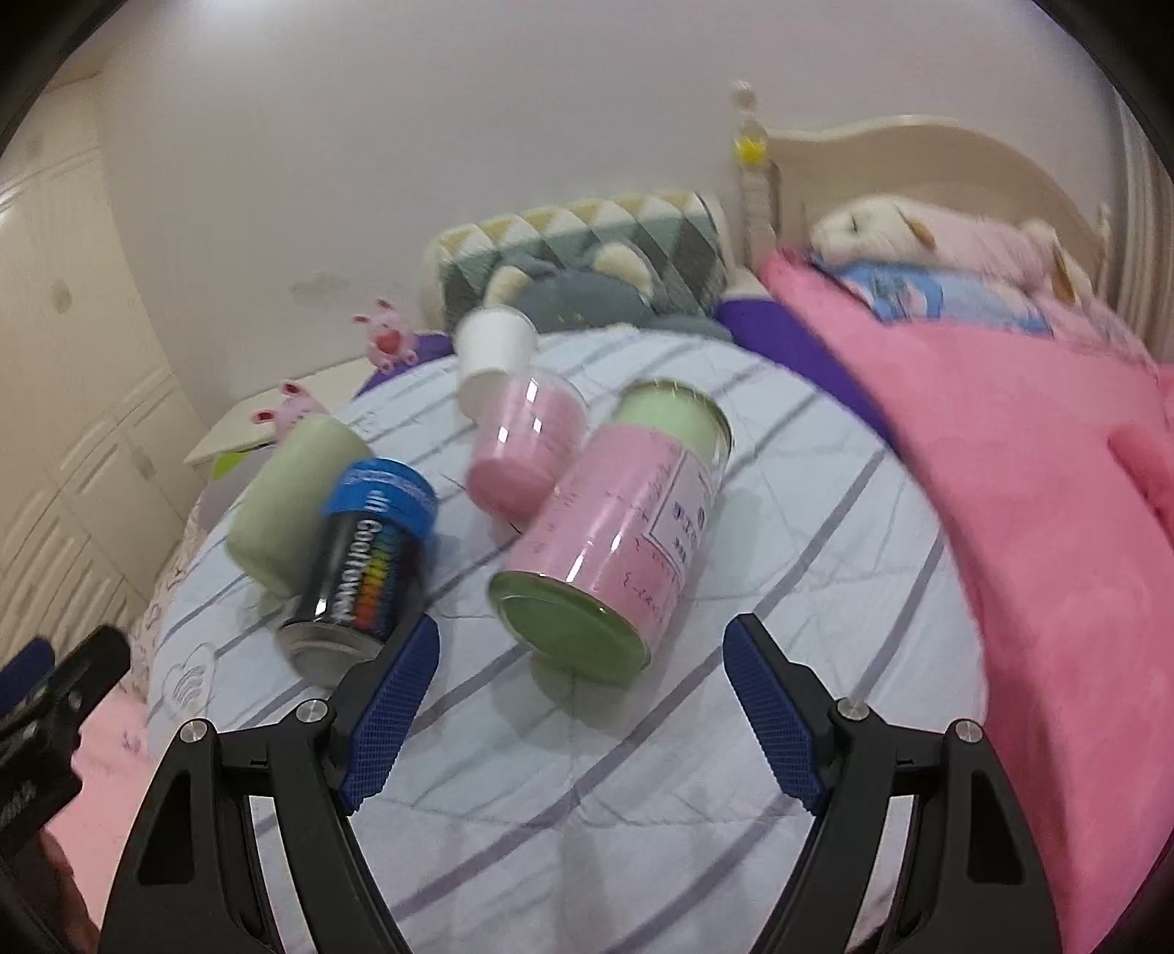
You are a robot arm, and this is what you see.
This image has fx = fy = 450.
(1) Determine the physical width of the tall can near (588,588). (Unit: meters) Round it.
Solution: About 0.06 meters, judging by the image.
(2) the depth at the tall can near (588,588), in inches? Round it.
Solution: Roughly 5 inches.
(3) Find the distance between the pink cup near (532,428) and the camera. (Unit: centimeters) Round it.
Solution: Close to 23 centimeters.
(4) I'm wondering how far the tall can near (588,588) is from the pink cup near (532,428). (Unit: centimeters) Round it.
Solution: 12 centimeters or so.
